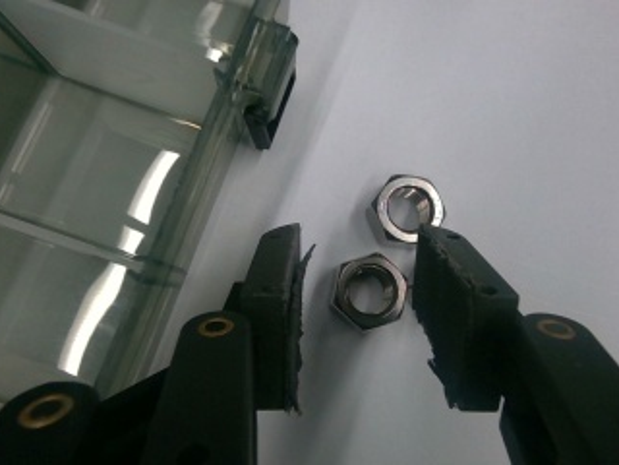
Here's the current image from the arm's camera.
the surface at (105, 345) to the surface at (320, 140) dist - 8.9 cm
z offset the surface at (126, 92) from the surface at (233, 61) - 3.3 cm
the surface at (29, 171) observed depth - 12.7 cm
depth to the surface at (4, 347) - 11.8 cm
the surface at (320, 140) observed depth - 13.7 cm
